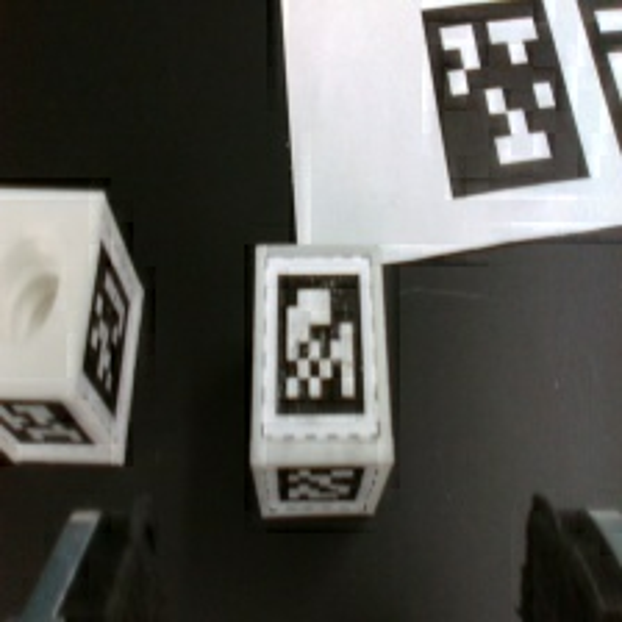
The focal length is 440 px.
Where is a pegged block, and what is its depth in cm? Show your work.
Pixel: (320, 437)
Edge pixels: (254, 383), (387, 383)
Apparent span = 387 - 254 = 133 px
Actual span: about 3.0 cm
Distance = focal length * actual span / apparent span = 440 * 3.0 / 133 = 9.9 cm
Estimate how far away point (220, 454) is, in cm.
12.3
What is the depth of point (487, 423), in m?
0.127
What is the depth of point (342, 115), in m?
0.154
